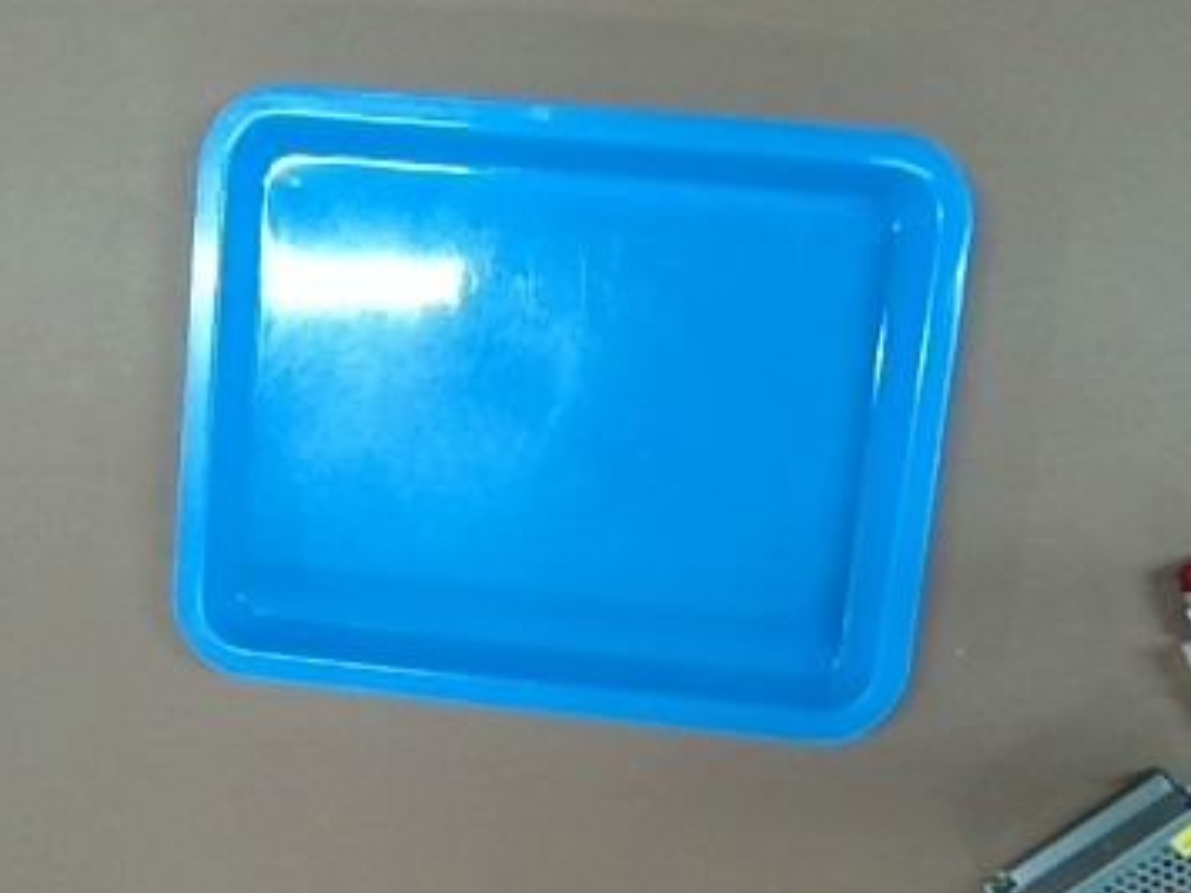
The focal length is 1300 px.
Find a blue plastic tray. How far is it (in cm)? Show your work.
Pixel: (570, 389)
Edges: (188, 364), (939, 446)
Apparent span = √((939 - 188)² + (446 - 364)²) = 755 px
Real span ≈ 33.3 cm
Depth = focal length × real span / apparent span = 1300 × 33.3 / 755 = 57.3 cm
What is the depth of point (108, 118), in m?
0.60
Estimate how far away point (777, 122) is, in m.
0.57
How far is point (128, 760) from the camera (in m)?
0.64
